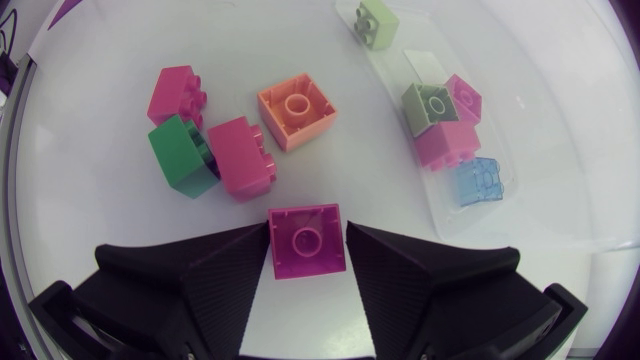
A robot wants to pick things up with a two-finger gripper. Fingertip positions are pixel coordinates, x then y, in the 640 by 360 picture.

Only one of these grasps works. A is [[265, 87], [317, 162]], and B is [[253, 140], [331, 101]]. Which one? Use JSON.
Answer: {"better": "A", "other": "blocked"}

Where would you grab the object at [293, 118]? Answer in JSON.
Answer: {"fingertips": [[226, 99], [364, 136]]}

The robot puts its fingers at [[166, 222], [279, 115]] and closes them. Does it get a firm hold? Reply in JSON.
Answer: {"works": true}

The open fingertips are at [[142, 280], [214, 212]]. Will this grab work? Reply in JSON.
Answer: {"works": false, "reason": "slips"}

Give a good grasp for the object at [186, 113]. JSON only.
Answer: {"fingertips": [[146, 152], [285, 143]]}

